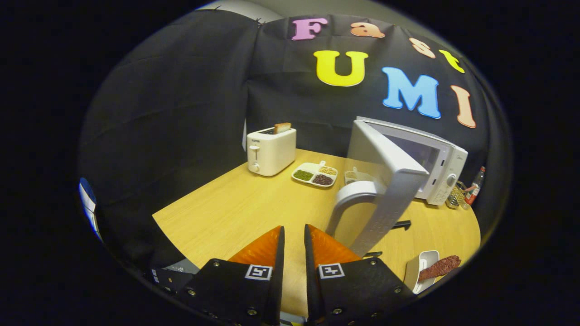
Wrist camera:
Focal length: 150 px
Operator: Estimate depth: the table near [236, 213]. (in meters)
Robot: 0.336 m
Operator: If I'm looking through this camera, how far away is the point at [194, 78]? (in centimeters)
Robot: 45.4 cm
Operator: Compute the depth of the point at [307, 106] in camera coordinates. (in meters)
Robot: 0.751 m
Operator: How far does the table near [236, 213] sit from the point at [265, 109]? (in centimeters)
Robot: 73.2 cm
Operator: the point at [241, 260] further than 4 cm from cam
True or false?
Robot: true
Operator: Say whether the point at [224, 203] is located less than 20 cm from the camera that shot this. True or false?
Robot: false
